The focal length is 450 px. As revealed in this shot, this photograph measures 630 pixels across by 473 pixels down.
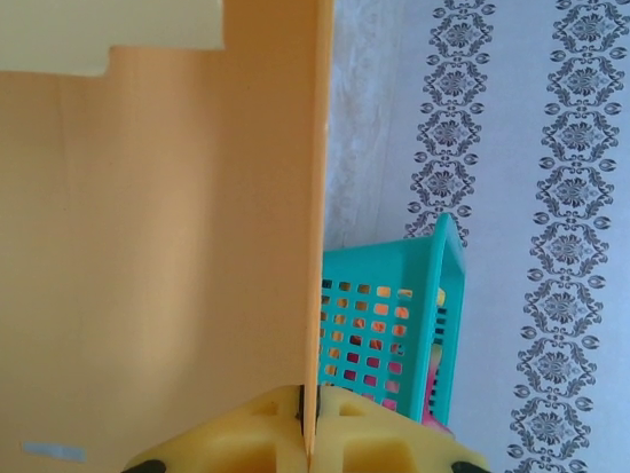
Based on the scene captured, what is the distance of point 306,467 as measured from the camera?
62mm

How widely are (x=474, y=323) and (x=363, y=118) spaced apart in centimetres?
24.4

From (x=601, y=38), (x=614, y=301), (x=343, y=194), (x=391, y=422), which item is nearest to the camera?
(x=391, y=422)

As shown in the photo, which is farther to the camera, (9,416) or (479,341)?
(479,341)

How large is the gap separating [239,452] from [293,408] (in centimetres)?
1.3

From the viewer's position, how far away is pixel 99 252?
0.14 meters

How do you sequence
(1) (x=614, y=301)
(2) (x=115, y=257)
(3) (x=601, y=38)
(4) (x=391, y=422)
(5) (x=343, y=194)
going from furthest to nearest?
(3) (x=601, y=38) → (1) (x=614, y=301) → (5) (x=343, y=194) → (2) (x=115, y=257) → (4) (x=391, y=422)

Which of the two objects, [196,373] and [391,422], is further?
[196,373]

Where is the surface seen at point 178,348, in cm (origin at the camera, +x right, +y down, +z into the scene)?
(-4.3, 3.6, 14.2)

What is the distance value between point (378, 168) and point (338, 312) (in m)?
0.27

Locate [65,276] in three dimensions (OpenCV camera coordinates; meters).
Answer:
(-0.080, 0.013, 0.143)

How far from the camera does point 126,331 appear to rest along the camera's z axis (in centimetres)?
14.4

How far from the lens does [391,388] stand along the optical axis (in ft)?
0.84

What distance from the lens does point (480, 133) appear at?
507mm

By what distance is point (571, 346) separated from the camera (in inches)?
17.61

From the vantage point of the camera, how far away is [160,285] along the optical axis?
138mm

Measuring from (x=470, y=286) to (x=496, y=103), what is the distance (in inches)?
8.14

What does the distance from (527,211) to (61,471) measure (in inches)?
18.26

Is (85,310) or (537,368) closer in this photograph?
(85,310)

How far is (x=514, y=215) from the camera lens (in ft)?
1.58

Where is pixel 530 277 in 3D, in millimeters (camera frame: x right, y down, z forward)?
(224, 43, 468)

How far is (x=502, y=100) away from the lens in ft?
1.65

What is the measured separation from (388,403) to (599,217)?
0.34m
